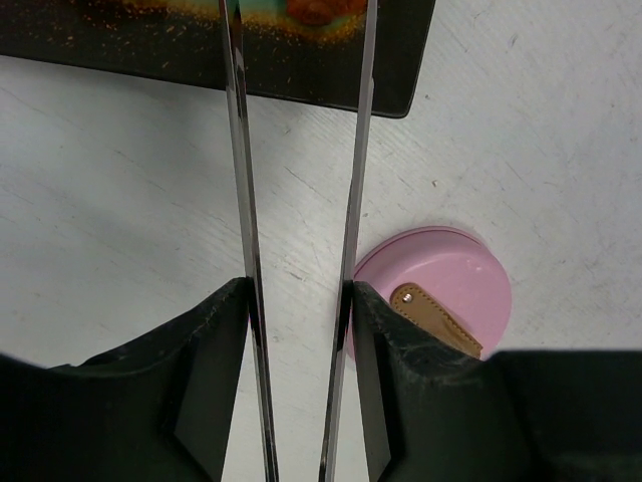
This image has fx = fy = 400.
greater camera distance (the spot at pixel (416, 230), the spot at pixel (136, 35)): the spot at pixel (416, 230)
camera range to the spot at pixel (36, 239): 19.3 cm
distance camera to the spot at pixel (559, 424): 3.0 cm
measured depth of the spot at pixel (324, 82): 17.0 cm
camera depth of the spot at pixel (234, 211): 20.8 cm
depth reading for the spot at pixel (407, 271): 21.6 cm
